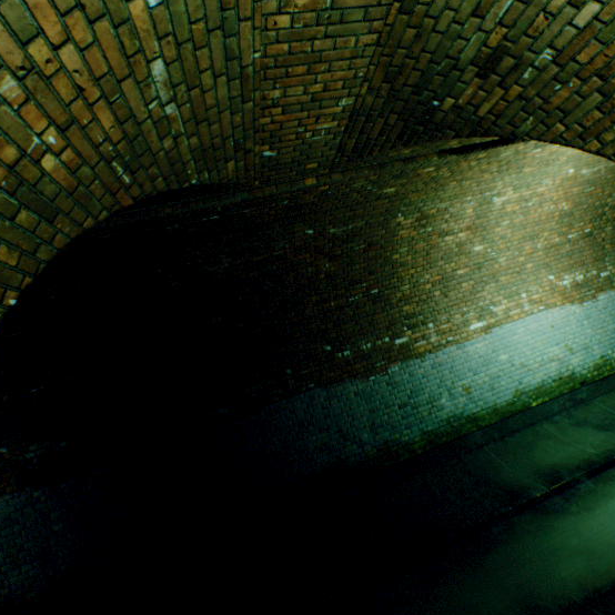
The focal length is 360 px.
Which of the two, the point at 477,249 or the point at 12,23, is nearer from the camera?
the point at 12,23

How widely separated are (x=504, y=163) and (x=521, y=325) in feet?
11.4

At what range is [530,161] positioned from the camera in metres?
5.21

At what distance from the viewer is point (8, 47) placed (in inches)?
50.9

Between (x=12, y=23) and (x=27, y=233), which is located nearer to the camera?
(x=12, y=23)

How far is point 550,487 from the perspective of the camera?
197 inches

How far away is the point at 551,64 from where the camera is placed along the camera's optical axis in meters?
2.30

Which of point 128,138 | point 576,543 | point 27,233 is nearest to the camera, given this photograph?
point 27,233

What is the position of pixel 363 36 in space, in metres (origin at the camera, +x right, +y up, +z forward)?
(0.38, 1.79, 2.28)

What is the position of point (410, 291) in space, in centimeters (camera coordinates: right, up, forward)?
(194, 31, 654)

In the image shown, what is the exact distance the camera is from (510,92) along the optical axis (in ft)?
8.51

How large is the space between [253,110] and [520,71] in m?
1.94

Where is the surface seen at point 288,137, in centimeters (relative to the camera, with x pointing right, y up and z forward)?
(-16, 152, 313)

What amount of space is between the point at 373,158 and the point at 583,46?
200cm

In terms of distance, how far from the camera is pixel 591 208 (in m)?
7.05

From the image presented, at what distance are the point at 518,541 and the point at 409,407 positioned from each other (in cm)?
243

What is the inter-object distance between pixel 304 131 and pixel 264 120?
43 centimetres

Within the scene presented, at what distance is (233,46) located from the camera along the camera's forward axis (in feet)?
6.78

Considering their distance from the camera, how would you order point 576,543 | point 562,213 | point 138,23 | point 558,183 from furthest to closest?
point 562,213 > point 558,183 > point 576,543 > point 138,23

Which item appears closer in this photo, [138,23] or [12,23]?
[12,23]

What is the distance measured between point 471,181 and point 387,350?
10.4 ft

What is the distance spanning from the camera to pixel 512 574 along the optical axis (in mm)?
3894

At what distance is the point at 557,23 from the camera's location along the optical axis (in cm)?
208
